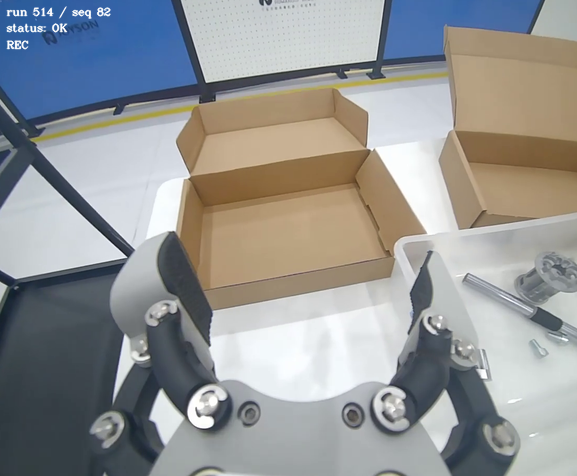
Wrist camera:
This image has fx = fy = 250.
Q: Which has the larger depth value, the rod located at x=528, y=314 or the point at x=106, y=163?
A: point at x=106, y=163
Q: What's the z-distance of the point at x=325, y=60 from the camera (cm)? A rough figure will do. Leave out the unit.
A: 163
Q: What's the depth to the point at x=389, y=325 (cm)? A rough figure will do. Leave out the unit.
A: 31
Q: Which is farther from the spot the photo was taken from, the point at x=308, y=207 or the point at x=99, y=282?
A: point at x=99, y=282
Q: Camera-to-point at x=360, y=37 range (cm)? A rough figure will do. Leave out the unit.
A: 158
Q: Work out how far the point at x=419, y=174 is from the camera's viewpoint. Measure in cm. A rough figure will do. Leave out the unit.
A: 47
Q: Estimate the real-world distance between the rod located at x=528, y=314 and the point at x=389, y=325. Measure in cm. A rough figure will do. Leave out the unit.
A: 18
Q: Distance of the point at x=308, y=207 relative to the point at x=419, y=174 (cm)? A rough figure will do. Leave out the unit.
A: 23
